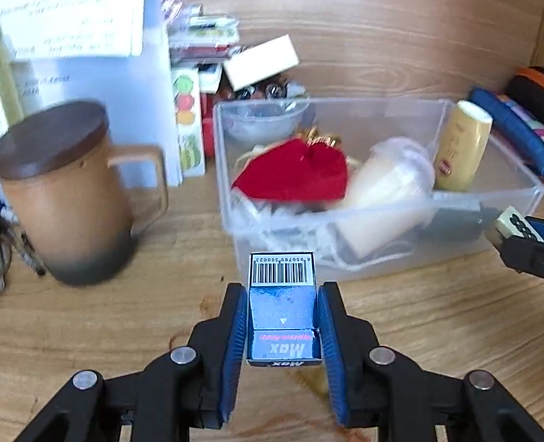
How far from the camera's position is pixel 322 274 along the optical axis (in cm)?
22.7

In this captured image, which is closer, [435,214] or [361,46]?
[435,214]

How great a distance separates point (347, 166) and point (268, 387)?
16.5 cm

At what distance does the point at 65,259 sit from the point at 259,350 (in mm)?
164

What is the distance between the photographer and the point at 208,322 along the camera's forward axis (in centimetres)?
9.7

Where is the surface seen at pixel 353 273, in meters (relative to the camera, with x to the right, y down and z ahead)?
(0.059, 0.038, 0.234)

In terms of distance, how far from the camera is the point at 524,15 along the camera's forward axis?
333 mm

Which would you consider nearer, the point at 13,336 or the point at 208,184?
the point at 13,336

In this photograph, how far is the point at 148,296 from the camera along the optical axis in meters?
0.224

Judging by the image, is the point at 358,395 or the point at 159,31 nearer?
the point at 358,395

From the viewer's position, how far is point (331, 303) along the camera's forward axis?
0.344 feet

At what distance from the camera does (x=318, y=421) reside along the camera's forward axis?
0.538ft

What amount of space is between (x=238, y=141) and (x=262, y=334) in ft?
0.783

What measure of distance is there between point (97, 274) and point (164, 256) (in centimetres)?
5.6

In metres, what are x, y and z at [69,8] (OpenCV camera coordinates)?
(-0.143, -0.145, 0.163)

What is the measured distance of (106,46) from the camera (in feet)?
0.593

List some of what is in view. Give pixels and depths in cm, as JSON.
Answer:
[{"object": "small blue box", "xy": [283, 320], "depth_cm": 12.0}, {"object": "table", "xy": [419, 346], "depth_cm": 19.7}]

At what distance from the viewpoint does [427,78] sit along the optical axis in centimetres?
41.2
